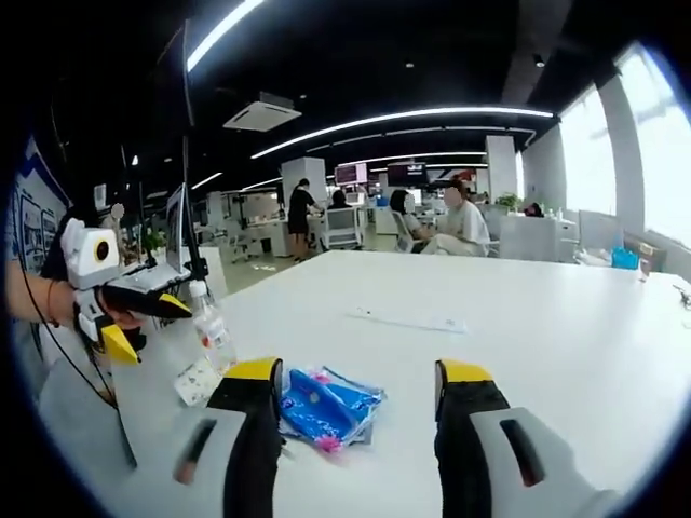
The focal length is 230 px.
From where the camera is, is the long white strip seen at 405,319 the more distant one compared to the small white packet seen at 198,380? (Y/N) Y
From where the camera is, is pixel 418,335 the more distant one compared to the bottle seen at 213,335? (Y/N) Y
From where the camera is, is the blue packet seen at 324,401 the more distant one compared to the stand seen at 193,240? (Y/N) N
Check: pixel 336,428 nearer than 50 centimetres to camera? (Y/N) Y
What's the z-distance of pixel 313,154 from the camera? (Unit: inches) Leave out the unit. 225.4
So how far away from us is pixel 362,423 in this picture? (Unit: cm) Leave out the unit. 21.3
